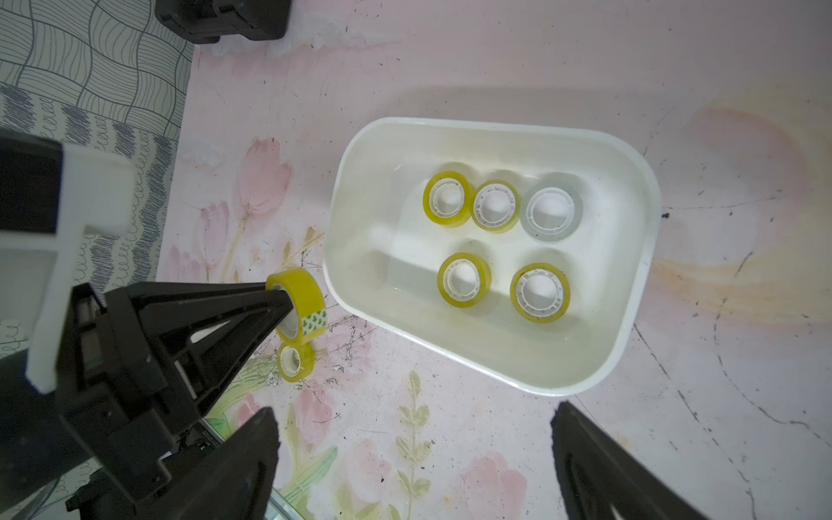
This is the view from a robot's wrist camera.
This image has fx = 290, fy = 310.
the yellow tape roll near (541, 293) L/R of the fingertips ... Right.
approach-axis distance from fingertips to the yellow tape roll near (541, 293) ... 14.9 centimetres.
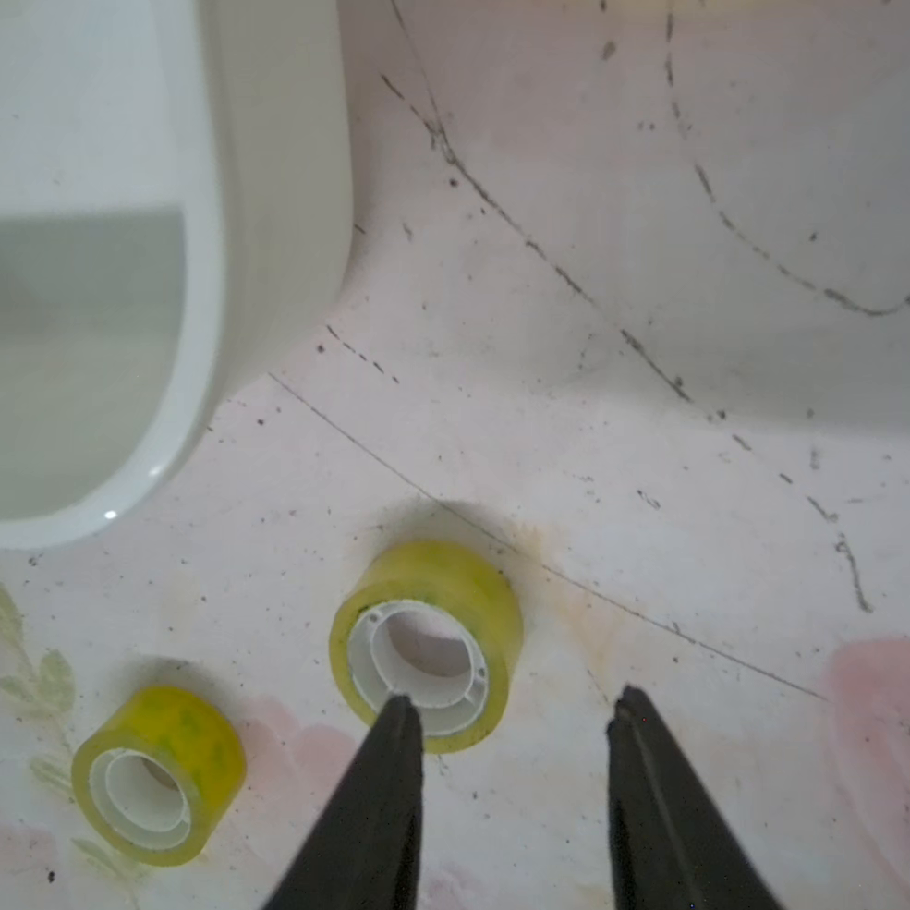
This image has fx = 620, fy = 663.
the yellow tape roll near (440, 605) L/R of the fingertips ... Left.
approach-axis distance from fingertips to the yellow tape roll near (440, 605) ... 4.3 centimetres.
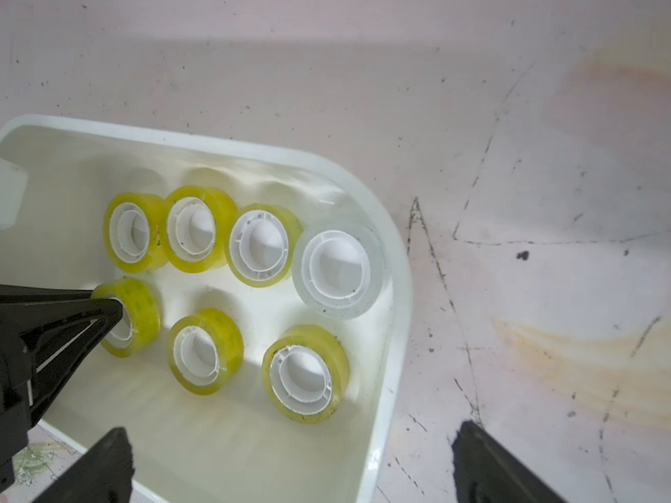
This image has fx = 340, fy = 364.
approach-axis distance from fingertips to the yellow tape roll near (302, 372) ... 8.8 centimetres.
